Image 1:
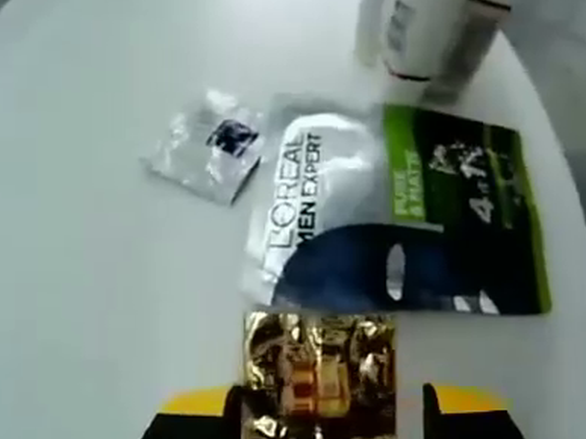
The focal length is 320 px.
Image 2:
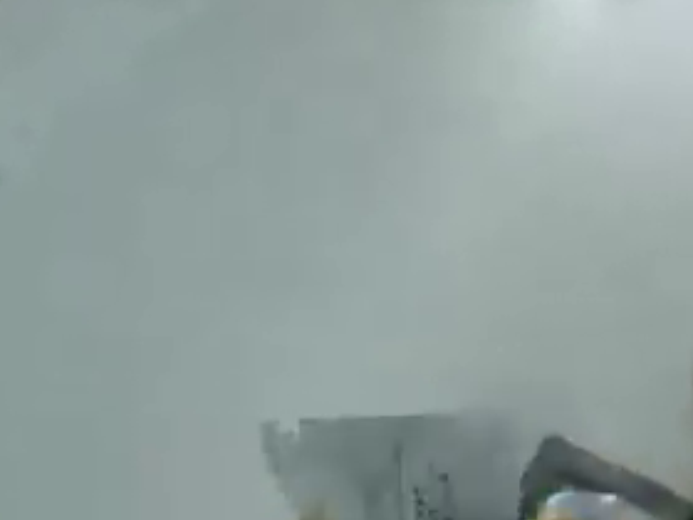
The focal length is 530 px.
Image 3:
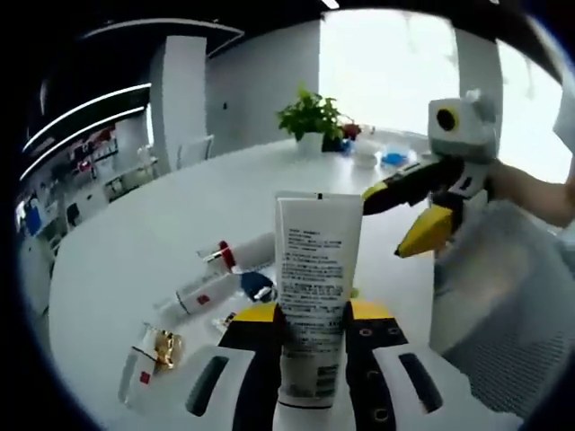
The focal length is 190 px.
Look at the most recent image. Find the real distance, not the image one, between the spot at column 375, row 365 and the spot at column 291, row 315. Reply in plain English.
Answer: 2.4 in or so.
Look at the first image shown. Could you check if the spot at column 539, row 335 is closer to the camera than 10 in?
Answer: yes
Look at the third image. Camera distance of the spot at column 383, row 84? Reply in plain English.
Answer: I'd say 64.5 in.
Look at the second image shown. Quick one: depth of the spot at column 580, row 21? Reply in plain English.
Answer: I'd estimate 12.9 in.
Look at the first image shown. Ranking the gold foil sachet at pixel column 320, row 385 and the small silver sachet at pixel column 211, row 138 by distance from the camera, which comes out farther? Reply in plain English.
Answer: Farther: the small silver sachet
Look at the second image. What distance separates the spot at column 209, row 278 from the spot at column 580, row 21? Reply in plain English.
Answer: Roughly 12.2 in.
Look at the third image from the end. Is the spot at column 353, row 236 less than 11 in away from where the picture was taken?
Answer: yes
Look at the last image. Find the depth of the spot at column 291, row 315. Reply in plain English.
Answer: Roughly 4.0 in.
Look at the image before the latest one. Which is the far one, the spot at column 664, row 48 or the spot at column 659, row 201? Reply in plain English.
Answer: The more distant is the spot at column 664, row 48.
